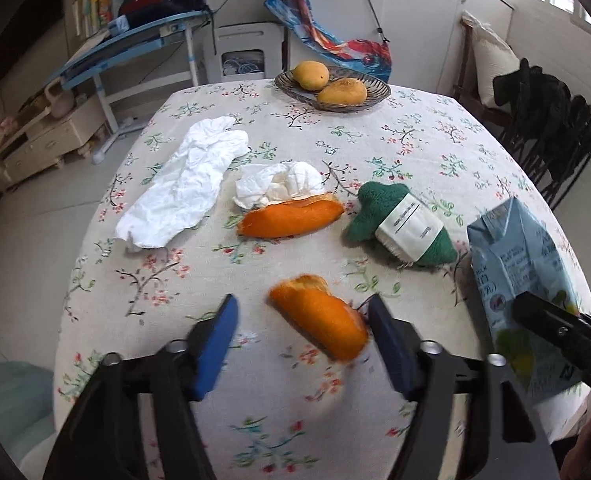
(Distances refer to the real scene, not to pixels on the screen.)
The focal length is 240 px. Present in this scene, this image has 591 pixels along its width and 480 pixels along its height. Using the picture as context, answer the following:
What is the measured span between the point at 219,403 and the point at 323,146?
0.206 m

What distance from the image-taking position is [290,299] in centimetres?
11.3

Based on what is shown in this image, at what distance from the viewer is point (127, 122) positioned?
1084 millimetres

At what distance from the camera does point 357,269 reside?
13.6 centimetres

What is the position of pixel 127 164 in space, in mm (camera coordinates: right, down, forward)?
(-165, -73, 189)

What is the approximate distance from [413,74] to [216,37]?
93.8cm

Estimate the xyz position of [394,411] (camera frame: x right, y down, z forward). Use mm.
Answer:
(48, 84, 89)

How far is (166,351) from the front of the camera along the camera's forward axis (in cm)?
6.8

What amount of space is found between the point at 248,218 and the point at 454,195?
0.171 meters

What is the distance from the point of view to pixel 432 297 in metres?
0.125

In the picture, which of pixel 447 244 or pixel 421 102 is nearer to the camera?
pixel 447 244

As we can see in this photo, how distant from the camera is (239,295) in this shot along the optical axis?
0.126 m

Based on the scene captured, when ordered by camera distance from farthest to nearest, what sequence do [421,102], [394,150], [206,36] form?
[206,36]
[421,102]
[394,150]

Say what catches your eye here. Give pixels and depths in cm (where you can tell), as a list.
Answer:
- wire basket (376, 92)
- green plush toy (402, 225): 12.6 cm
- crumpled tissue (279, 184): 15.0 cm
- orange peel (323, 316): 10.4 cm
- larger crumpled white paper (184, 186): 14.2 cm

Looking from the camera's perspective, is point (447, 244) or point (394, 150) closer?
point (447, 244)

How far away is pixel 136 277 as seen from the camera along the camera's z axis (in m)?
0.127

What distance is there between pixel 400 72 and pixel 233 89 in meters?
1.049

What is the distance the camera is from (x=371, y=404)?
93mm
